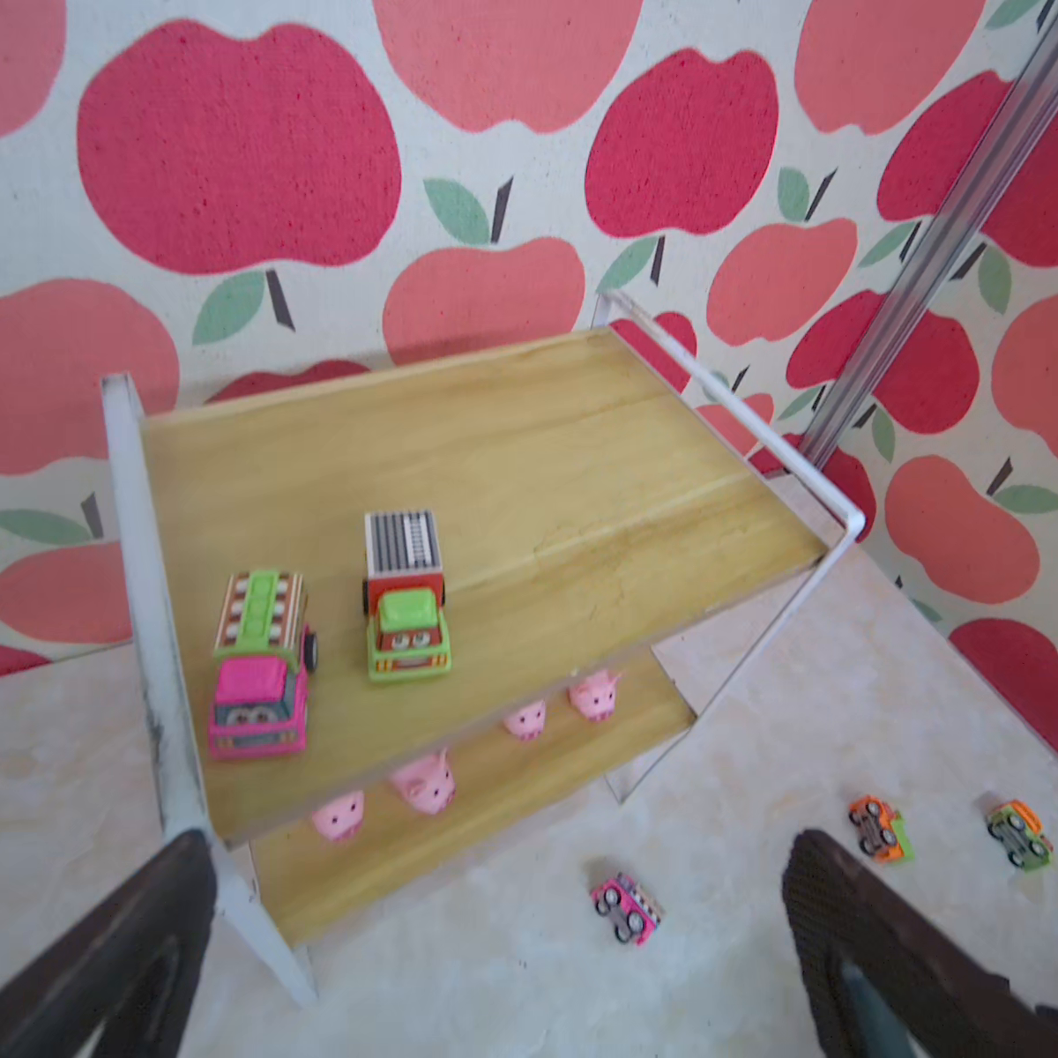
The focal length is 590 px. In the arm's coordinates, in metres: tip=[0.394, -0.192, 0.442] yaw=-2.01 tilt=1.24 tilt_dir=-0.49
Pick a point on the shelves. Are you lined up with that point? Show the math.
Shelves: pixel (541, 476)
Where the gripper would land if lowered straight down: below the picture
Gap right in the picture ≈ 0.031 m
Gap up in the picture ≈ 0.189 m
Picture right, in the arm's axes = (cos(yaw), sin(yaw)) = (cos(-2.01), sin(-2.01)) = (-0.425, -0.905)
Picture up, in the arm's axes = (-sin(yaw), cos(yaw)) = (0.905, -0.425)
Move = gap right × picture right + gap up × picture up = 0.031 × (-0.425, -0.905) + 0.189 × (0.905, -0.425) = (0.158, -0.108) m
Target = tip + move = (0.394, -0.192) + (0.158, -0.108) = (0.552, -0.300) m
Distance to move = √(0.158² + (-0.108)²) = 0.191 m
Lined up (within 0.02 m)? 0.191 ≥ 0.02, so no
